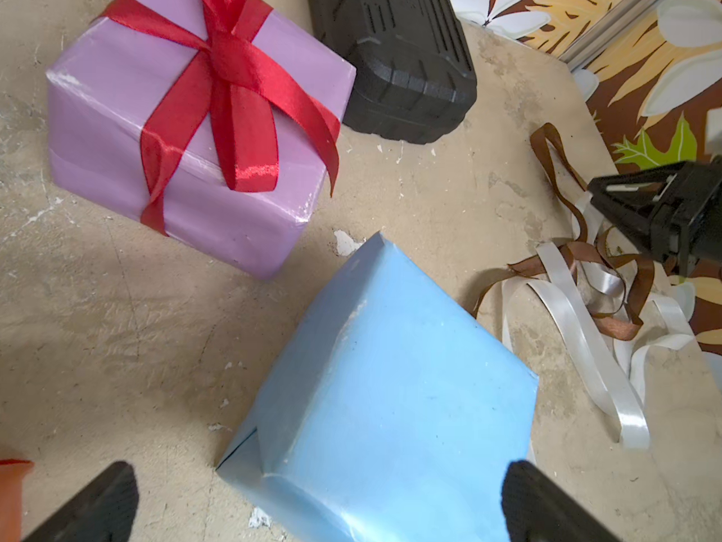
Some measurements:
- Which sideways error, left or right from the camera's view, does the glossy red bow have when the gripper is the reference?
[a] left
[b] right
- [a]
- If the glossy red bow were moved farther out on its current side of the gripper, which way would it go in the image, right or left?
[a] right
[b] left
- [b]
